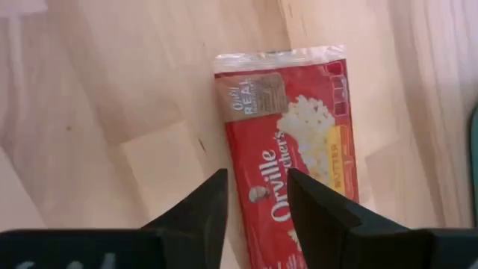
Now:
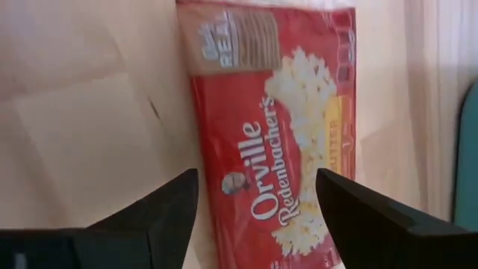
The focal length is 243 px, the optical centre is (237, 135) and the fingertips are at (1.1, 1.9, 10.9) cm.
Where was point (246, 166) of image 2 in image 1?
[266, 181]
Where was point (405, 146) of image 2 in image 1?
[410, 161]
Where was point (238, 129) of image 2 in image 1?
[259, 155]
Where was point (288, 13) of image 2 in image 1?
[291, 70]
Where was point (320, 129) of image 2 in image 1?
[323, 152]
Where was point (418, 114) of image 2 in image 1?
[421, 131]
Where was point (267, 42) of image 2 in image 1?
[277, 94]
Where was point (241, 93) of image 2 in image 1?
[260, 130]
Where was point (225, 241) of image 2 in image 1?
[253, 239]
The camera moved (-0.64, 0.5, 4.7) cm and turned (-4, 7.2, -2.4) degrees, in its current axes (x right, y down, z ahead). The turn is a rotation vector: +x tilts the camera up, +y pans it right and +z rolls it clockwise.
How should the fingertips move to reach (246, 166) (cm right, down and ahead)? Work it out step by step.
Same point in image 1: (266, 181)
Lens distortion: small
Without the rotation = (266, 181) rotated by (4, -7.2, 2.4) degrees = (234, 164)
Parallax in x = 234 - 246 = -12 px
Pixels from centre = 234 - 237 = -3 px
Depth = (focal length * move right - pixels from centre * move ahead) / parallax = (243 * (-0.64) - (-3) * 4.7) / (-12) = (-155.52 - (-14.1)) / (-12) = -141.42 / (-12) = 11.8 cm
Right of the camera = (x - centre x) * depth / focal length = (246 - 237) * 11.8 / 243 = 0.4 cm
Down from the camera = (y - centre y) * depth / focal length = (166 - 135) * 11.8 / 243 = 1.5 cm
Offset = (right, down, depth) - fingertips = (0.4, 1.5, 11.8) - (1.1, 1.9, 10.9) = (-0.7, -0.4, 0.9) cm
Would closing now pinch that exact spot? maybe
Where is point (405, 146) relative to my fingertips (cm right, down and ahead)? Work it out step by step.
Same point in image 1: (410, 161)
Lens distortion: small
Without the rotation = (410, 161) rotated by (4, -7.2, 2.4) degrees = (366, 149)
Parallax in x = 366 - 405 = -39 px
Pixels from centre = 366 - 237 = 129 px
Depth = (focal length * move right - pixels from centre * move ahead) / parallax = (243 * (-0.64) - 129 * 4.7) / (-39) = (-155.52 - 606.3) / (-39) = -761.82 / (-39) = 19.5 cm
Right of the camera ~ 13.7 cm
Down from the camera ~ 0.9 cm
Offset = (right, down, depth) - fingertips = (13.7, 0.9, 19.5) - (1.1, 1.9, 10.9) = (12.6, -1.0, 8.6) cm
Would closing now pinch that exact spot? no
